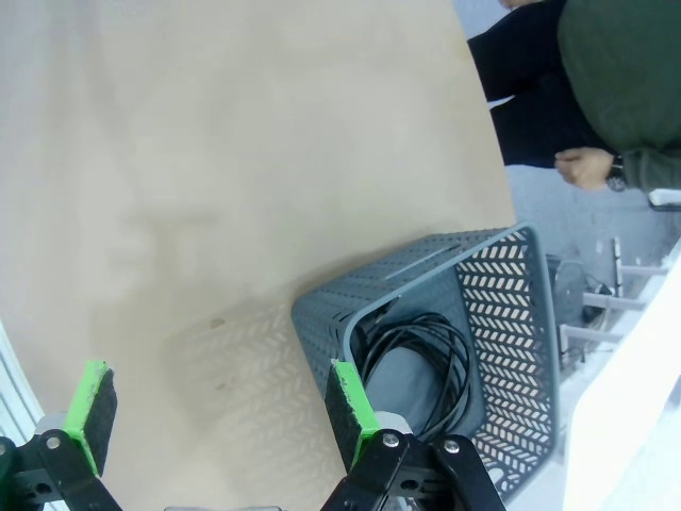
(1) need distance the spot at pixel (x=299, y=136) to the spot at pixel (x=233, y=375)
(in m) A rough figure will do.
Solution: approx. 0.23 metres
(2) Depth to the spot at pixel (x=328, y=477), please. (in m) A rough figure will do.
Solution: approx. 0.34 metres
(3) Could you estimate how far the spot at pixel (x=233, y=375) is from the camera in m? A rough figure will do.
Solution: approx. 0.34 metres
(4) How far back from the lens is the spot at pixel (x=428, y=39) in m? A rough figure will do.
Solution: approx. 0.34 metres
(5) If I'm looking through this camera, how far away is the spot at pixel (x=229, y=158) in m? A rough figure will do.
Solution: approx. 0.34 metres
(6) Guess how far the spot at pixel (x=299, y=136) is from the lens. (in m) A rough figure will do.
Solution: approx. 0.34 metres
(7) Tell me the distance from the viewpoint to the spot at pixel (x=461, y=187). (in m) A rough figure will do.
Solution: approx. 0.34 metres
